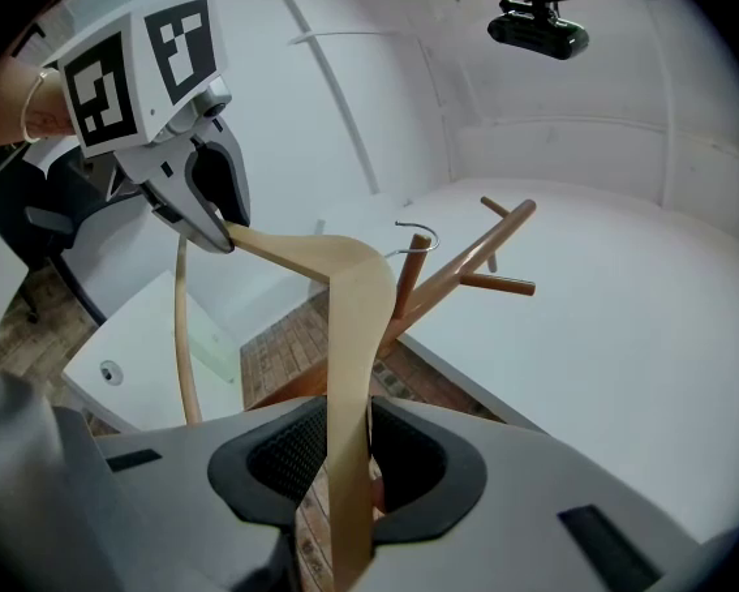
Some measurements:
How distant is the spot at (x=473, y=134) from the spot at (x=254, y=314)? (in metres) 2.122
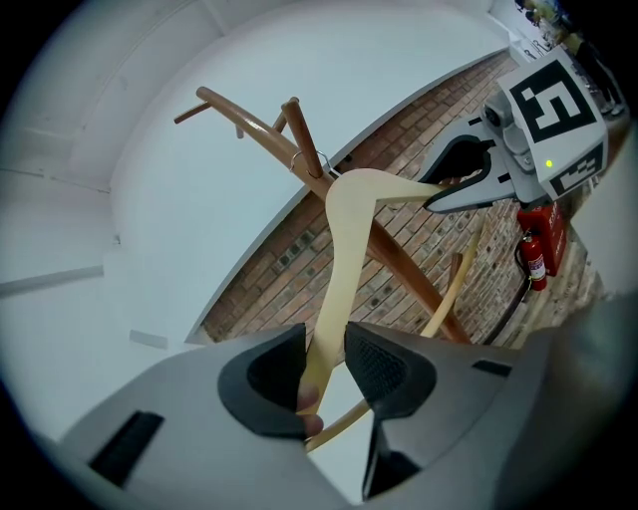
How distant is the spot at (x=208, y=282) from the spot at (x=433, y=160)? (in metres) 0.770
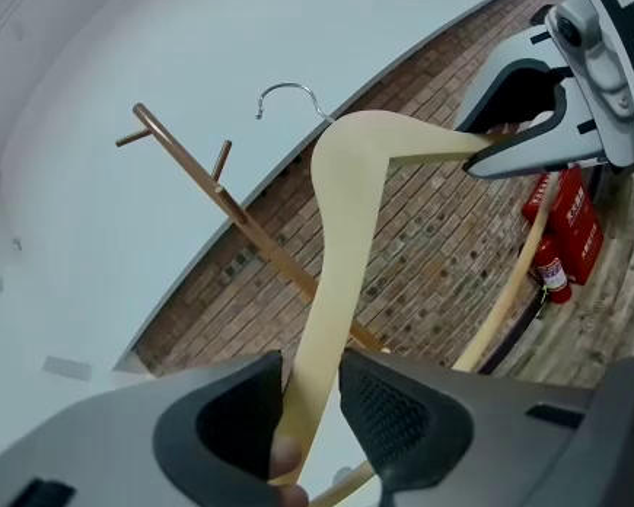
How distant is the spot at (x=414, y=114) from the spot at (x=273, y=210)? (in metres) 0.730
